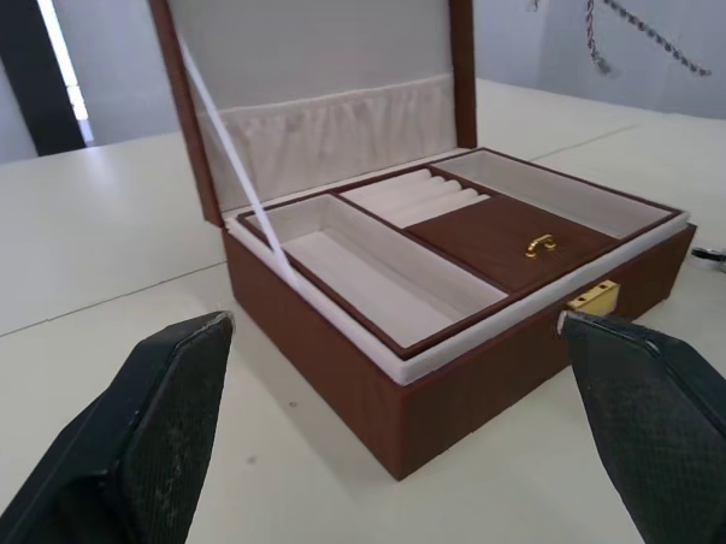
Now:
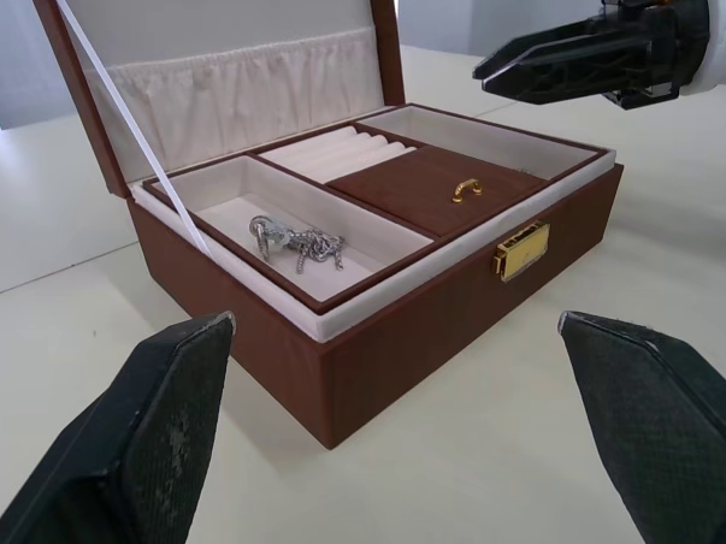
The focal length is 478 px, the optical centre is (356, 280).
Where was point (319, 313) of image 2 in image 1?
[403, 358]
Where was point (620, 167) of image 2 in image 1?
[693, 228]
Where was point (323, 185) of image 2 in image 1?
[401, 230]
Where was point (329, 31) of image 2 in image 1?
[411, 79]
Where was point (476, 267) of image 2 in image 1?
[546, 322]
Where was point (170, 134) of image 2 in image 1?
[262, 170]
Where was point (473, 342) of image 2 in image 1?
[536, 390]
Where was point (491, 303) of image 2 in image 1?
[557, 355]
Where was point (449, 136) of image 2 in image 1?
[520, 182]
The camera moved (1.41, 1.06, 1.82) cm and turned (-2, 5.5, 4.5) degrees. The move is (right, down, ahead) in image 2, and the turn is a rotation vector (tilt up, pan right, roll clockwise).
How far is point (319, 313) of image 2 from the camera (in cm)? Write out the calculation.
Same point in image 1: (403, 358)
Lens distortion: small
Corrected for the turn = (403, 358) rotated by (2, -5.5, -4.5) degrees = (362, 339)
Parallax in x = 362 − 319 = 43 px
Pixels from centre = 362 − 356 = 6 px
Depth = (focal length × move right − pixels from centre × move ahead) ÷ parallax = (478 × 1.41 − 6 × 1.82) ÷ 43 = (673.98 − 10.92) ÷ 43 = 663.06 ÷ 43 = 15.4 cm
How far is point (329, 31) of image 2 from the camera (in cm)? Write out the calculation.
Same point in image 1: (411, 79)
Lens distortion: small
Corrected for the turn = (411, 79) rotated by (2, -5.5, -4.5) degrees = (349, 58)
Parallax in y = 58 − 31 = 27 px
Pixels from centre = 58 − 280 = -222 px
Depth = (focal length × move down − pixels from centre × move ahead) ÷ parallax = (478 × 1.06 − (-222) × 1.82) ÷ 27 = (506.68 − (-404.04)) ÷ 27 = 910.72 ÷ 27 = 33.7 cm
